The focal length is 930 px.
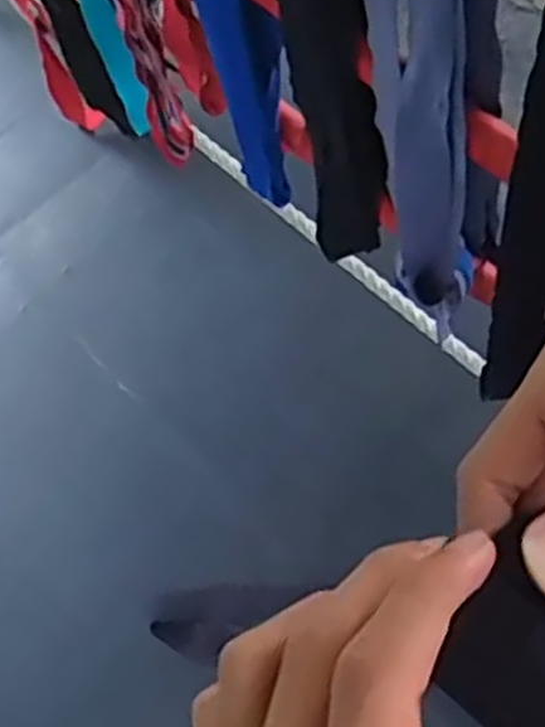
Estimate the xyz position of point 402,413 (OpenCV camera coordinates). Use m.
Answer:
(0.193, 0.074, 1.373)

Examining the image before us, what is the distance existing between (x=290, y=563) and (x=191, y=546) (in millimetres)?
161

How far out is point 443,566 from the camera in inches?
7.94

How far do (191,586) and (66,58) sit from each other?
95.3 centimetres

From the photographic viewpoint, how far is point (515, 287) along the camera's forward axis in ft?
2.92

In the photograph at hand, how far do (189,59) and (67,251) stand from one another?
29.47 inches

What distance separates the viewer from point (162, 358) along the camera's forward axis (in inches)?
62.00

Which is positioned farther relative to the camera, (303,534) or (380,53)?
(303,534)

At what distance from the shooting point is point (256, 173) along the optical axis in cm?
115.0

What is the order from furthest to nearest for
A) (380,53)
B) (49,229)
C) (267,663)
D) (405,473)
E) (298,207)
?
(49,229) > (298,207) > (405,473) > (380,53) > (267,663)

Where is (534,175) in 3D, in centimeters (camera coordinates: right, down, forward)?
(19.8, -14.2, 68.5)

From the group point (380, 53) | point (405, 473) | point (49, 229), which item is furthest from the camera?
point (49, 229)

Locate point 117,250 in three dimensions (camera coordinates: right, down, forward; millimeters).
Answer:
(-282, -208, 1699)

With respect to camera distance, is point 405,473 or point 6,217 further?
point 6,217

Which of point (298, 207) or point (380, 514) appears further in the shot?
point (298, 207)

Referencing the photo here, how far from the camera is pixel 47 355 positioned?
1.72m

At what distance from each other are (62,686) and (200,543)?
0.996 ft

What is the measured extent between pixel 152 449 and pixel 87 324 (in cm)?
29.1

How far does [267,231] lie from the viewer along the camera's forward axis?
1.55 metres

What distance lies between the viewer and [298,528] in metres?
1.43

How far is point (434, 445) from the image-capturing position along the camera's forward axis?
1363mm

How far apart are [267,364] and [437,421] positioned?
0.912 ft

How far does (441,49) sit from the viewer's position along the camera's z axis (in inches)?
25.44
